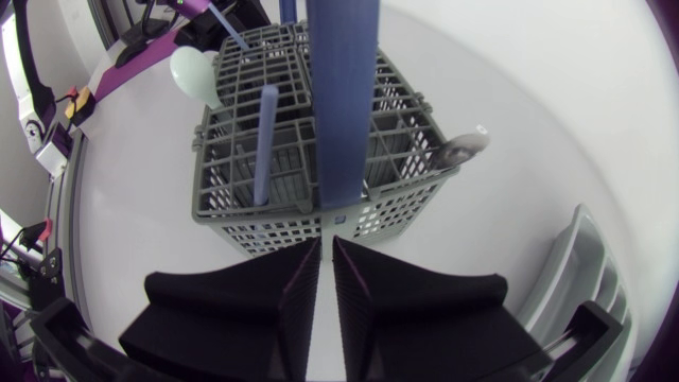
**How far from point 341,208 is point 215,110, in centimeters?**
10.9 cm

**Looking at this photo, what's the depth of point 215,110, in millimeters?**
151 mm

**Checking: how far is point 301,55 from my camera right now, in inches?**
7.2 in

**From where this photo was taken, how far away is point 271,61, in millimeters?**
179 mm

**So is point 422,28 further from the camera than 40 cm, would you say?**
yes

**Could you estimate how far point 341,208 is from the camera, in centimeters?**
13.0 cm

